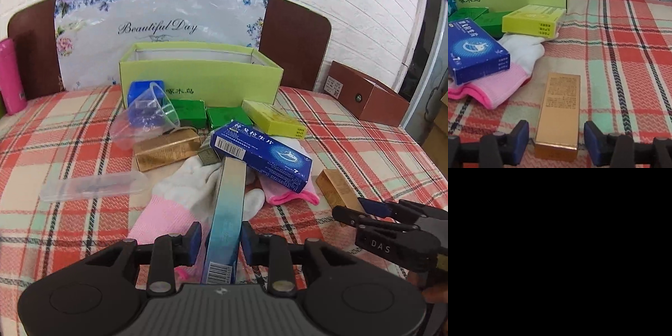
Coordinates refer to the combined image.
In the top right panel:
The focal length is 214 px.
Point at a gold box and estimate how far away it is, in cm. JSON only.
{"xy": [559, 114], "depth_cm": 14.7}
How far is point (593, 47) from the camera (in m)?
0.287
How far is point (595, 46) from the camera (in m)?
0.288
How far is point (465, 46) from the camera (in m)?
0.196
